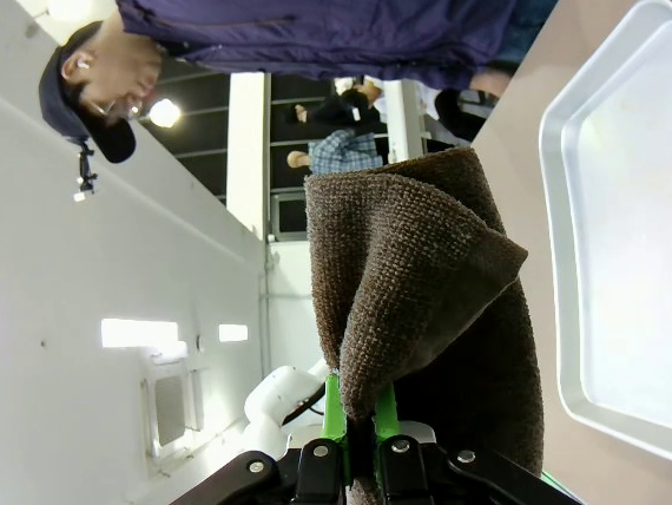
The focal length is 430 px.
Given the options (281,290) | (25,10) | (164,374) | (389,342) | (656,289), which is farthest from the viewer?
(281,290)

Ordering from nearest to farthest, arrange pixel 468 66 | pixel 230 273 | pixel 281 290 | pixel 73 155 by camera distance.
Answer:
1. pixel 468 66
2. pixel 73 155
3. pixel 230 273
4. pixel 281 290

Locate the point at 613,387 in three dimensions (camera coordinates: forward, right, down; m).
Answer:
(0.362, 0.284, 0.136)

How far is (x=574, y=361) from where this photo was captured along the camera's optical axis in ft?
1.42

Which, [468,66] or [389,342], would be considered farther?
[468,66]

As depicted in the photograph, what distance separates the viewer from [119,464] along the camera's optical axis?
2.18 metres

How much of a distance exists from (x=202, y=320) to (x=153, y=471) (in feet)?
5.22

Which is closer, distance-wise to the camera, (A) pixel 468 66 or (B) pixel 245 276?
(A) pixel 468 66

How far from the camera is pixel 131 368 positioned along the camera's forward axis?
254.5 centimetres

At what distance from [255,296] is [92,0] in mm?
4146

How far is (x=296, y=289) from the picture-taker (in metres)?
5.98

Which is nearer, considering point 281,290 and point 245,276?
point 245,276

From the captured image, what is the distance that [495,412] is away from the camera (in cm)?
13.7

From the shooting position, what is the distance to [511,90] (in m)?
0.62

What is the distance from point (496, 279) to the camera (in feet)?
0.40

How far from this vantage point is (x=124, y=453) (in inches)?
89.03

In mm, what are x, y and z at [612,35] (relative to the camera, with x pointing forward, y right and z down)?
(294, 244, -196)

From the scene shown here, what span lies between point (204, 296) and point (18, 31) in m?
2.92

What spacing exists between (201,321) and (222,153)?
111.80 inches

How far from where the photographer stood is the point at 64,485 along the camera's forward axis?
1637mm

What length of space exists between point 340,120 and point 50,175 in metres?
2.60

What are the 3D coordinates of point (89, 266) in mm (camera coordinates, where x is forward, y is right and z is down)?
(2226, -1434, 66)

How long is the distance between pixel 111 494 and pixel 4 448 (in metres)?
0.91
